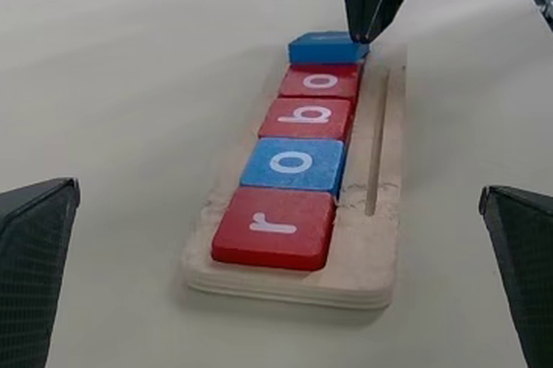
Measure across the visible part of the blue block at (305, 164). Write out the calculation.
Actual size ≈ 3.1 cm
Edges: (249, 159), (343, 168)
Apparent size = √((343 − 249)² + (168 − 159)²) = 94 px
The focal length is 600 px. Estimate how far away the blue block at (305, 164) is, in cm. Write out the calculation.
Distance from the camera = focal length × actual size / apparent size = 600 × 3.1 / 94 = 19.8 cm
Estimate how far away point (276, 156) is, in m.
0.198
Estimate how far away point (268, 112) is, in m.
0.229
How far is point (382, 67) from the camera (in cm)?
25.0
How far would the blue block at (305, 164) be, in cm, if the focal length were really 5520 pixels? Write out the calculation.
Distance from the camera = focal length × actual size / apparent size = 5520 × 3.1 / 94 = 182.0 cm
